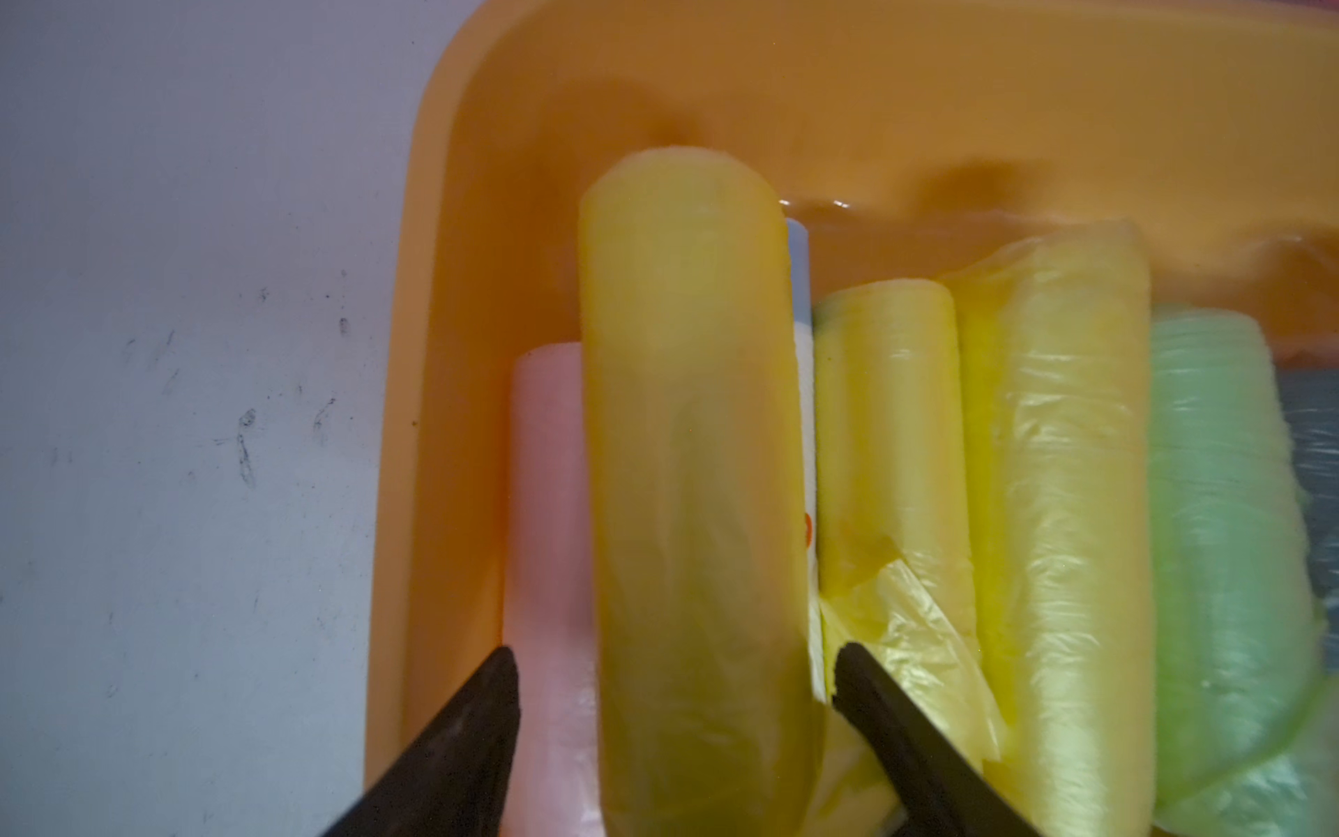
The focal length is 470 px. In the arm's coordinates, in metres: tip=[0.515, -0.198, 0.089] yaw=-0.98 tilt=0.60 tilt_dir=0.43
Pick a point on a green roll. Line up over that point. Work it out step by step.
Green roll: at (1206, 495)
Spot straight below the gripper: (671, 676)
Offset right in the picture ≈ 0.157 m
Offset up in the picture ≈ 0.032 m
Picture right, in the arm's axes = (cos(yaw), sin(yaw)) = (cos(-0.98), sin(-0.98)) = (0.557, -0.830)
Picture up, in the arm's axes = (-sin(yaw), cos(yaw)) = (0.830, 0.557)
Move = offset right × picture right + offset up × picture up = 0.157 × (0.557, -0.830) + 0.032 × (0.830, 0.557) = (0.114, -0.112) m
Goal = tip + move = (0.515, -0.198) + (0.114, -0.112) = (0.629, -0.310) m
Length of the move = √(0.114² + (-0.112)²) = 0.160 m
Lined up to begin with (within 0.02 m)? 0.160 ≥ 0.02, so no
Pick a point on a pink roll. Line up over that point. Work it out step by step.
Pink roll: at (546, 605)
Spot straight below the gripper: (671, 676)
Offset right in the picture ≈ -0.029 m
Offset up in the picture ≈ 0.006 m
Picture right, in the arm's axes = (cos(yaw), sin(yaw)) = (cos(-0.98), sin(-0.98)) = (0.557, -0.830)
Picture up, in the arm's axes = (-sin(yaw), cos(yaw)) = (0.830, 0.557)
Move = offset right × picture right + offset up × picture up = -0.029 × (0.557, -0.830) + 0.006 × (0.830, 0.557) = (-0.011, 0.027) m
Goal = tip + move = (0.515, -0.198) + (-0.011, 0.027) = (0.504, -0.171) m
Length of the move = √((-0.011)² + 0.027²) = 0.029 m
Lined up to begin with (within 0.02 m)? 0.029 ≥ 0.02, so no
